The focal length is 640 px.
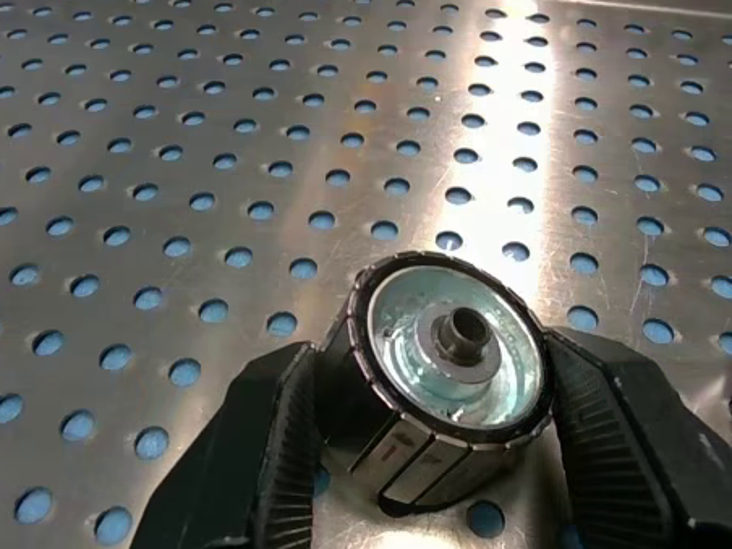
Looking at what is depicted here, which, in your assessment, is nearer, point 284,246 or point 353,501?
point 353,501

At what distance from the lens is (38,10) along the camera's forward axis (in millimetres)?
223

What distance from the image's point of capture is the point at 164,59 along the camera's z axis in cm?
20.0

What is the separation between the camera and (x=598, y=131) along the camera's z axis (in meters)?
0.178

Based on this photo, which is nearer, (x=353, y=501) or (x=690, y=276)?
(x=353, y=501)

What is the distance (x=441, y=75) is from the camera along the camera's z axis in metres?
0.194

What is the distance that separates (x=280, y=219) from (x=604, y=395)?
0.092 meters

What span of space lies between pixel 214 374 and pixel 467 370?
5.2cm

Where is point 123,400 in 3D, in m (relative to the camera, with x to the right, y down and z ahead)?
(-0.046, 0.024, 0.121)

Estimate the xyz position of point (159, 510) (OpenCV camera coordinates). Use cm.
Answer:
(-2.2, 2.6, 6.9)

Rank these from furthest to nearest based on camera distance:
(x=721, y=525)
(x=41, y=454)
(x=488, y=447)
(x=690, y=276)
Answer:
1. (x=690, y=276)
2. (x=41, y=454)
3. (x=488, y=447)
4. (x=721, y=525)

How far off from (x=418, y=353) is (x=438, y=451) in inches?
0.58

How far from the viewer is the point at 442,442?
0.093 metres

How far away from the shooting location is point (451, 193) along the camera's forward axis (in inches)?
6.46

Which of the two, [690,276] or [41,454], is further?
[690,276]

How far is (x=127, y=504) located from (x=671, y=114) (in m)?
0.172

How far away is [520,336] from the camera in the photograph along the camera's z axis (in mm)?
110

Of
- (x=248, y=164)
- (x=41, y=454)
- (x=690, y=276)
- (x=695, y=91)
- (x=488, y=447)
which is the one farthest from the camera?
(x=695, y=91)

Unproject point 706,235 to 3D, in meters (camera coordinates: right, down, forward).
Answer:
(0.084, -0.009, 0.154)

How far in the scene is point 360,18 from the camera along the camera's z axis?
216 millimetres

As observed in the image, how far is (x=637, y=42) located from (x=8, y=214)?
196 millimetres

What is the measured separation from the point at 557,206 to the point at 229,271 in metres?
0.082

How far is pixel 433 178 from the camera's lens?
0.539 feet
